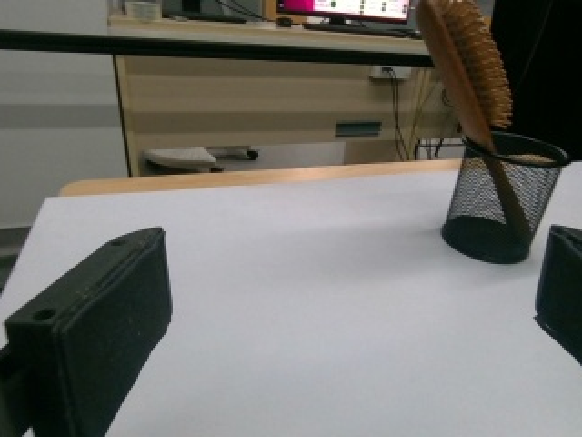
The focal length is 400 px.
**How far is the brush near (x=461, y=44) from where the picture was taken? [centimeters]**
29.4 cm

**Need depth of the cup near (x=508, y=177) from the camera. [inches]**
12.5 in

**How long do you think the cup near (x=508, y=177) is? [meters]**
0.123 m

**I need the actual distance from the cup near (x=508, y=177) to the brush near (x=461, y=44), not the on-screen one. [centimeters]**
11.1 cm

